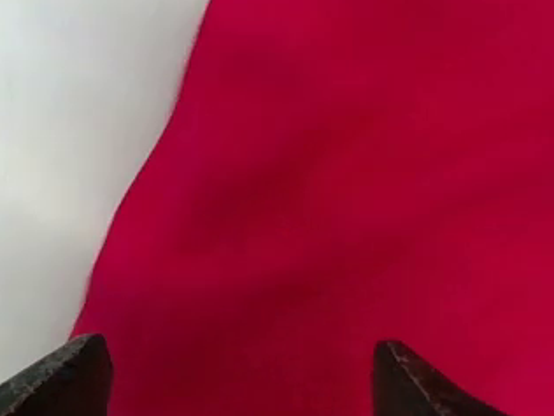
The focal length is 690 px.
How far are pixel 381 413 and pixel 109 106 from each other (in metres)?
0.109

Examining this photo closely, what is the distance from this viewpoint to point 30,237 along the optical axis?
195 millimetres

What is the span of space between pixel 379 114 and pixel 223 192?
0.145 feet

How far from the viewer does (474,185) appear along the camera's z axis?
168 mm

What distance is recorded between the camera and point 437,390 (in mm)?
107

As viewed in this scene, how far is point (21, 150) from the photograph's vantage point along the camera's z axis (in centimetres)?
19.5

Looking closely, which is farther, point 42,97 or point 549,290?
point 42,97

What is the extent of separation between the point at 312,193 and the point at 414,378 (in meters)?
0.073

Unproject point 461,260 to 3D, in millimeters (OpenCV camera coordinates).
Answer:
(45, 13, 170)

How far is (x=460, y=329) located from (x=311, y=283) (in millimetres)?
39

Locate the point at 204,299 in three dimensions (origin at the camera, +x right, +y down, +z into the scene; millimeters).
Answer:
(-20, 25, 183)

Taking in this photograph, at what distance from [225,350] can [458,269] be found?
6.4 centimetres

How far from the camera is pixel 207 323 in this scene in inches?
7.21

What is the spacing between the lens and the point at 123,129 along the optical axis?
18.8 centimetres

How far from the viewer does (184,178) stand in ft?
0.604

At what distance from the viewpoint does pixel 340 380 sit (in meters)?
0.178

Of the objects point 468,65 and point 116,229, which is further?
point 116,229

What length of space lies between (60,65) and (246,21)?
5.3 cm

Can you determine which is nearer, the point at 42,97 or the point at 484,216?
the point at 484,216

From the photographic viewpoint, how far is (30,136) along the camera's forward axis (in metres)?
0.194

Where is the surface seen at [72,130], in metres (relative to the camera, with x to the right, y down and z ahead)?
(-0.056, -0.021, 0.191)
